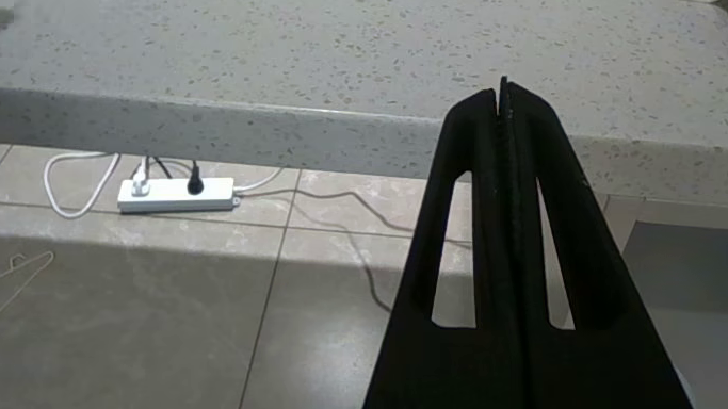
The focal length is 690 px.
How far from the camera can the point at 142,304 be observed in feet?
4.12

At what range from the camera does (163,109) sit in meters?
0.32

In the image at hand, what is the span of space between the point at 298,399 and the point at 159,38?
88.9 cm

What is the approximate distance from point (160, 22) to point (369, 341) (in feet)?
2.98

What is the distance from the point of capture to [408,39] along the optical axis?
13.71 inches

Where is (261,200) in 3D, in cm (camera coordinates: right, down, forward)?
(-20.1, -0.8, 136.9)

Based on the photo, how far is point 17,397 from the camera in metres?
1.17

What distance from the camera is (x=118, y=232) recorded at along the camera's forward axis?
134.0cm

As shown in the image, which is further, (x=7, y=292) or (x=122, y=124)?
(x=7, y=292)

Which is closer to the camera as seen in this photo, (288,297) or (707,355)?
(707,355)

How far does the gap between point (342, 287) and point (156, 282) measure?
0.33 metres

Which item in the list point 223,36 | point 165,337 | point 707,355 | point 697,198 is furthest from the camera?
point 165,337

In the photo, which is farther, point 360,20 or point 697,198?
point 360,20

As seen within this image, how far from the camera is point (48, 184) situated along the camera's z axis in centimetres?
141.1

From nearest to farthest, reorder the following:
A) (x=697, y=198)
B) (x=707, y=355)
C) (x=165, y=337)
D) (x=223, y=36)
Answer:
(x=697, y=198)
(x=223, y=36)
(x=707, y=355)
(x=165, y=337)

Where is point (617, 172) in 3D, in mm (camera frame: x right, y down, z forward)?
(117, -14, 306)

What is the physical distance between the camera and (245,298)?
125.2 cm

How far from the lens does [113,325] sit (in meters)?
1.23

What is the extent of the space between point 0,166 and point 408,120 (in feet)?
4.44

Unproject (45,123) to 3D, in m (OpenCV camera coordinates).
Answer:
(-0.150, -0.039, 0.335)

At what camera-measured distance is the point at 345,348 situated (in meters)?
1.19

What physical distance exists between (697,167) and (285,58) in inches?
8.09

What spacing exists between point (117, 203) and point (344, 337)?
20.79 inches
